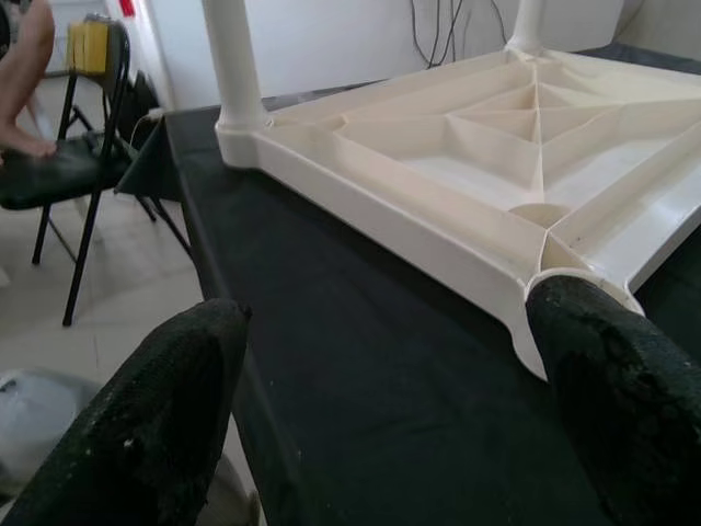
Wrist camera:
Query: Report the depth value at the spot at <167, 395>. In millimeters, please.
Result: 68 millimeters from the camera.
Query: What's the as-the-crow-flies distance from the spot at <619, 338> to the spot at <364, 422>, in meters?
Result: It comes to 0.142 meters.
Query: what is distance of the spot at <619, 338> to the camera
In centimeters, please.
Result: The depth is 7.0 centimeters.
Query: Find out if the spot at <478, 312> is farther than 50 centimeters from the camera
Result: nope
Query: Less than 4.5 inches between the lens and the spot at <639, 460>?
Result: yep
